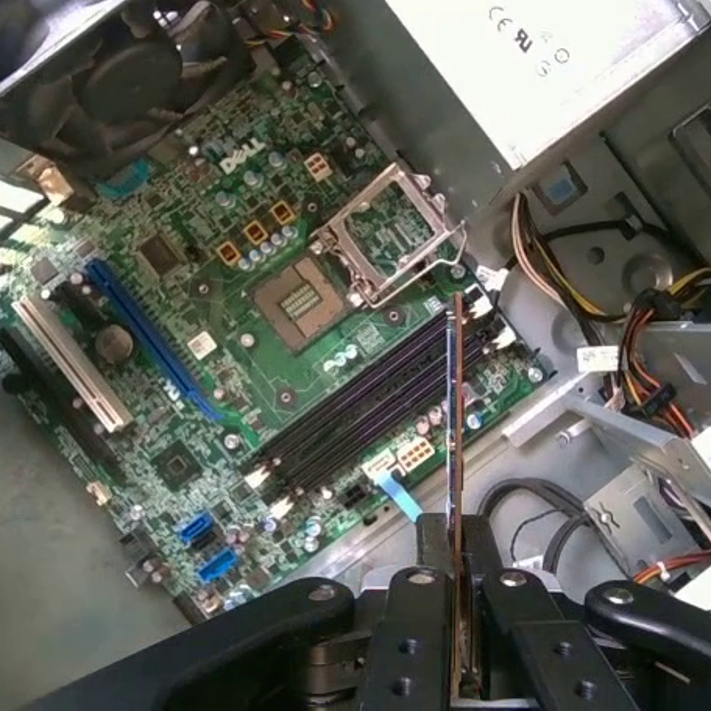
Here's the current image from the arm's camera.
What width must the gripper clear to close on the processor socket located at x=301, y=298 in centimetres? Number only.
4.0

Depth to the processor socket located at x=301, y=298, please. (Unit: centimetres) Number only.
34.1

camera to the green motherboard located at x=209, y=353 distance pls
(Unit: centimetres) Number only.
34.2

